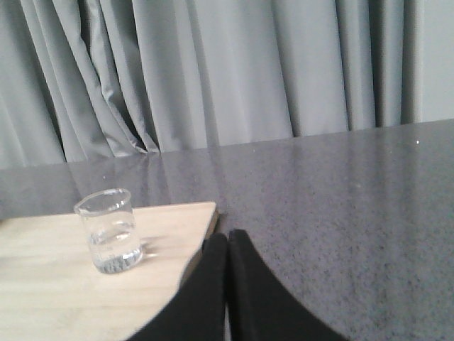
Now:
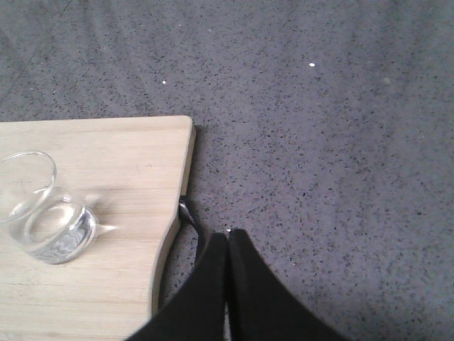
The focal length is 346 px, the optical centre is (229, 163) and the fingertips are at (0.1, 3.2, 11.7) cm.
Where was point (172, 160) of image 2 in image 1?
[200, 222]
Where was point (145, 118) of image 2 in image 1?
[184, 204]
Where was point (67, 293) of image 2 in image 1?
[117, 286]
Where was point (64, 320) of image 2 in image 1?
[114, 298]
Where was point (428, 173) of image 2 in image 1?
[388, 228]
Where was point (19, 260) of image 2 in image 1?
[86, 274]
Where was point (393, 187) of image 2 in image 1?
[362, 236]
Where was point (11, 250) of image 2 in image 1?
[82, 269]
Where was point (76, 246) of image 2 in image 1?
[128, 260]
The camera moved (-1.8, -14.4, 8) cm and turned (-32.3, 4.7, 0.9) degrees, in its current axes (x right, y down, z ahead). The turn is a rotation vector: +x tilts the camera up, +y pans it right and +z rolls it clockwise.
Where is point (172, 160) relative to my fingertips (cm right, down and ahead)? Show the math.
Match in image 1: (200, 222)
Lens distortion: small
With the camera's turn undone = (200, 222) rotated by (32.3, -4.7, -0.9) degrees = (167, 19)
Parallax in y = 19 - 160 = -141 px
Pixels from centre = 19 - 163 = -144 px
Depth = (focal length * move down - pixels from centre * move ahead) / parallax = (346 * (-14.4) - (-144) * 8) / (-141) = (-4982.4 - (-1152)) / (-141) = -3830.4 / (-141) = 27.2 cm
Right of the camera = (x - centre x) * depth / focal length = (172 - 229) * 27.2 / 346 = -4.5 cm
Down from the camera = (y - centre y) * depth / focal length = (160 - 163) * 27.2 / 346 = -0.2 cm
From the fingertips = (right, down, depth) - fingertips = (-4.5, -0.2, 27.2) - (0.1, 3.2, 11.7) = (-4.6, -3.4, 15.5) cm
If I closed now, would that point be between the fingertips? no
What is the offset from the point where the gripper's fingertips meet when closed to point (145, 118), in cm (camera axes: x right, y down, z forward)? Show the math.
Match in image 1: (184, 204)
Lens distortion: small
With the camera's turn undone = (184, 204) rotated by (32.3, -4.7, -0.9) degrees = (147, -2)
Parallax in y = -2 - 118 = -120 px
Pixels from centre = -2 - 163 = -165 px
Depth = (focal length * move down - pixels from centre * move ahead) / parallax = (346 * (-14.4) - (-165) * 8) / (-120) = (-4982.4 - (-1320)) / (-120) = -3662.4 / (-120) = 30.5 cm
Right of the camera = (x - centre x) * depth / focal length = (145 - 229) * 30.5 / 346 = -7.4 cm
Down from the camera = (y - centre y) * depth / focal length = (118 - 163) * 30.5 / 346 = -4.0 cm
From the fingertips = (right, down, depth) - fingertips = (-7.4, -4.0, 30.5) - (0.1, 3.2, 11.7) = (-7.5, -7.2, 18.8) cm
If I closed now, would that point be between the fingertips? no
